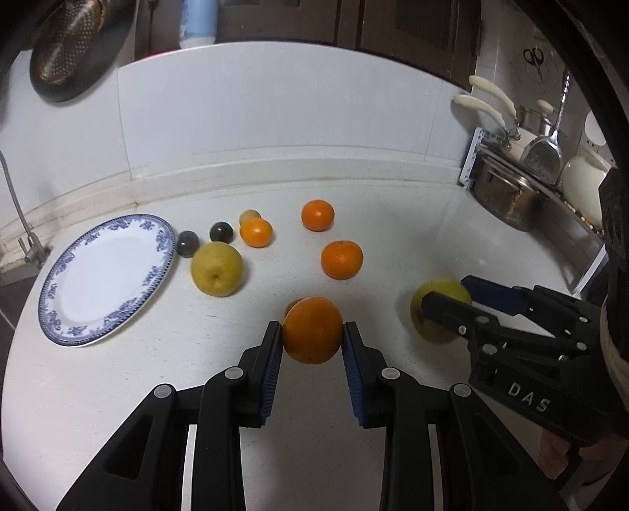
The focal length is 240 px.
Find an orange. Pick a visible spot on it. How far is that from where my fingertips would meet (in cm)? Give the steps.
Where the fingertips would meet: at (311, 329), depth: about 13.1 cm
Orange: at (313, 325), depth: about 10.9 cm
Ahead = object depth - fingertip depth = 10.9 - 13.1 = -2.2 cm
Right of the fingertips: about 0.1 cm
Down from the fingertips: about -0.8 cm
Distance = sqrt(ahead^2 + right^2 + down^2) = sqrt((-2.2)^2 + 0.1^2 + (-0.8)^2) = 2.3 cm
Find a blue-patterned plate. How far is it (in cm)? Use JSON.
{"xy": [108, 274], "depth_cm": 21.1}
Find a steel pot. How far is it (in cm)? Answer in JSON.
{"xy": [503, 192], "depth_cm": 37.8}
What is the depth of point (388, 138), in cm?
41.1
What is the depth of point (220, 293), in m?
0.20
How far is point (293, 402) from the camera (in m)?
0.15
